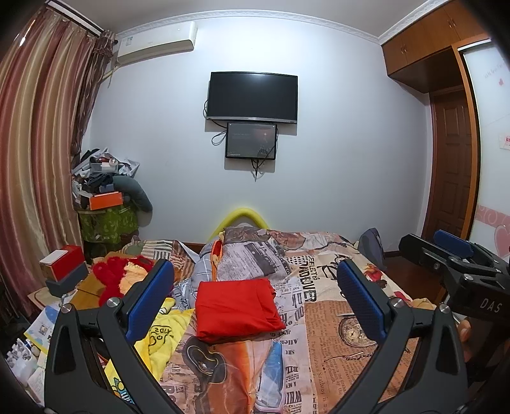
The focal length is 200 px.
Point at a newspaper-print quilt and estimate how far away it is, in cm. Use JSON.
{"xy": [338, 322], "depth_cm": 42.5}
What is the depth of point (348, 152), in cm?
157.8
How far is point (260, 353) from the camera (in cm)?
37.7
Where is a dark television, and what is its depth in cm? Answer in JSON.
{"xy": [252, 96], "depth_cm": 138.3}
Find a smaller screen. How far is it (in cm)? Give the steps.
Position in the image: (251, 141)
Edge pixels: (225, 141), (276, 142)
Apparent size = sqrt((276 - 225)^2 + (142 - 141)^2) = 51 px
Physical size: about 39.5 cm
Depth = focal length * physical size / apparent size = 200 * 39.5 / 51 = 154.9 cm
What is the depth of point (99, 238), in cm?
116.3
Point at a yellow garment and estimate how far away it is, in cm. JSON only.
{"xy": [163, 334], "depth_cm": 35.2}
